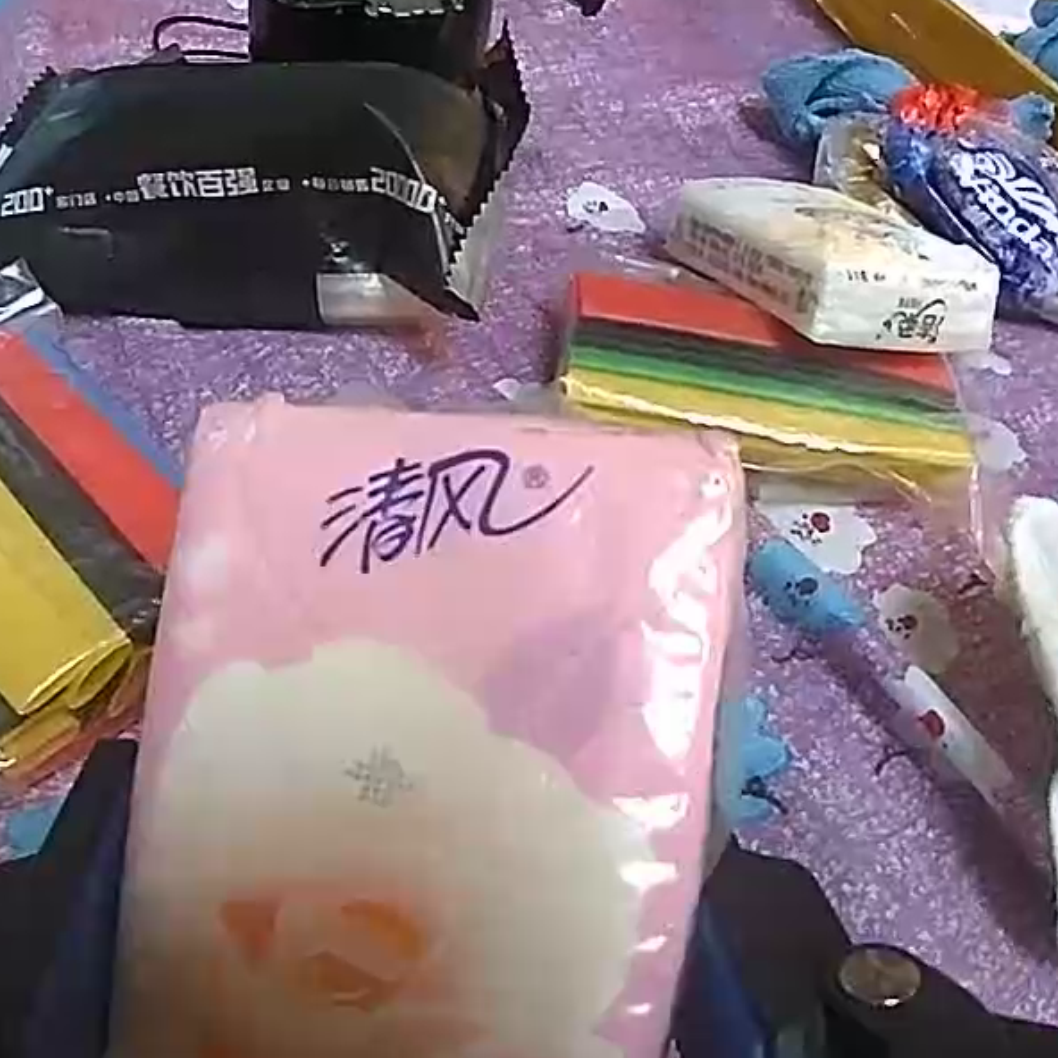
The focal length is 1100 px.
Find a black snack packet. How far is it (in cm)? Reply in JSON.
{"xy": [204, 195], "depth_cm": 20.4}
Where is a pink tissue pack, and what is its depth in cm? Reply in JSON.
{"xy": [444, 647], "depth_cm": 9.5}
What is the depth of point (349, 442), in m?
0.10
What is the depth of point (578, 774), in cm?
8.9
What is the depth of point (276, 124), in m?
0.20
